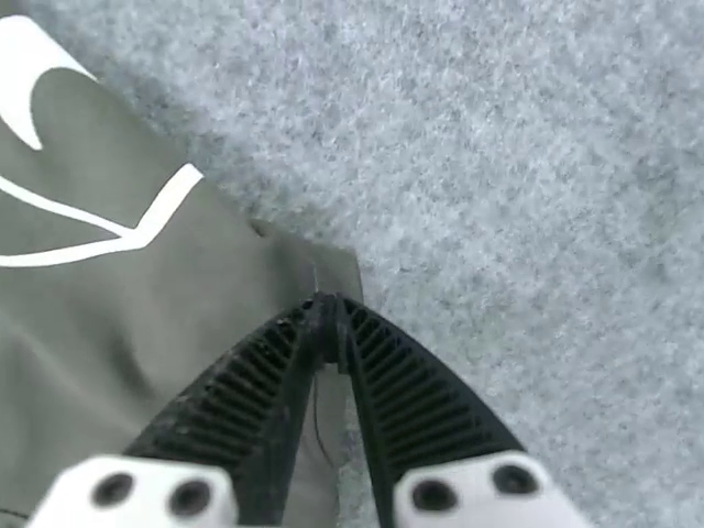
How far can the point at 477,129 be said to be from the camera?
142 mm

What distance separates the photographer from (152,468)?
0.077m

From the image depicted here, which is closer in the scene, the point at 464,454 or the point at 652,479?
the point at 464,454

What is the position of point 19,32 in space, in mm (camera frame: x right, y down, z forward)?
(-79, -54, 120)

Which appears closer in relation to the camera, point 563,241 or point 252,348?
point 252,348

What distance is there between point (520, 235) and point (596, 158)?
1.22 inches

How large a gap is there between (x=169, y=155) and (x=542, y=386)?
142mm

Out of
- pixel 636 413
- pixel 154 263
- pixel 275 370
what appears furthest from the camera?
pixel 636 413

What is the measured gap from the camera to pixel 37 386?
0.479 feet

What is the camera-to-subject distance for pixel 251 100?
13.3 cm

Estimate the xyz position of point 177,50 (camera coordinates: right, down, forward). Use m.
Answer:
(-0.043, -0.053, 0.127)

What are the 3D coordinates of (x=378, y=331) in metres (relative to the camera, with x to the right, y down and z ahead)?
(0.007, 0.017, 0.114)

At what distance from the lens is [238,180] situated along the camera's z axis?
0.140 meters

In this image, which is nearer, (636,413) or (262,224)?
(262,224)

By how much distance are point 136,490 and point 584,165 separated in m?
0.141

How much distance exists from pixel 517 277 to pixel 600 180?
3.8 centimetres

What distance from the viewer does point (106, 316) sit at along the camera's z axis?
14.2 cm

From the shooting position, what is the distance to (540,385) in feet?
0.571

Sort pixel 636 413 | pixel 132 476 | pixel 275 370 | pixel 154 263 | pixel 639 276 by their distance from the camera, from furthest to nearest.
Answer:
pixel 636 413
pixel 639 276
pixel 154 263
pixel 275 370
pixel 132 476

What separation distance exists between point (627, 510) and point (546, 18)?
189mm

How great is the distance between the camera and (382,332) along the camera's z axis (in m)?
0.115

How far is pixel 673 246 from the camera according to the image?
0.162m

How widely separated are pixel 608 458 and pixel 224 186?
172 mm
